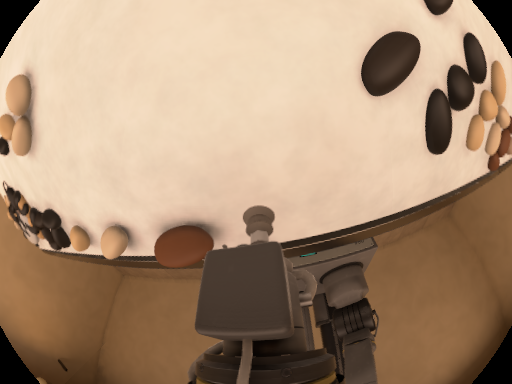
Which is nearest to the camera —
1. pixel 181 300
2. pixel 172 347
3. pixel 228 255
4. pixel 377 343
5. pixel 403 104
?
pixel 228 255

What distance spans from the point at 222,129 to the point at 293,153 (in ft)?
0.299

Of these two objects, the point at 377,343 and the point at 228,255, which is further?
the point at 377,343

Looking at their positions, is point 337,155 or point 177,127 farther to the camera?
point 337,155

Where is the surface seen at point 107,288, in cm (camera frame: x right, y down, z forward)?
(-283.4, 184.2, 208.5)

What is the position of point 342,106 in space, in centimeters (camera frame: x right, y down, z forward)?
(10.2, -10.1, 17.1)

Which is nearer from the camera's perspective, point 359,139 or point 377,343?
point 359,139

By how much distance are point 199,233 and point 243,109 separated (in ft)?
0.629

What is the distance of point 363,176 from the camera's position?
0.758 ft

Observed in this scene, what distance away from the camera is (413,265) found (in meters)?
1.566

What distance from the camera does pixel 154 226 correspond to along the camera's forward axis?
0.951 feet

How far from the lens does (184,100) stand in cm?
16.6

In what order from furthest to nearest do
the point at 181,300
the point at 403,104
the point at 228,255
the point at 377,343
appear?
1. the point at 181,300
2. the point at 377,343
3. the point at 403,104
4. the point at 228,255

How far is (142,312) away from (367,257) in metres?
3.203

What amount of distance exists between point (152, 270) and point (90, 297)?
1.484 m

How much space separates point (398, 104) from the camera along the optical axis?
16.0 centimetres

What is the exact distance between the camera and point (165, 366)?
1229mm

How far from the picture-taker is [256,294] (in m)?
0.048

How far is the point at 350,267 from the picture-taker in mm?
441

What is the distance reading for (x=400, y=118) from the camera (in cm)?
17.1

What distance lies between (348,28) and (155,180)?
32.2 centimetres

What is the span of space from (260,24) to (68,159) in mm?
387

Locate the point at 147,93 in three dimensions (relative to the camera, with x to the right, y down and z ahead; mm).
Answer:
(-128, -116, 154)
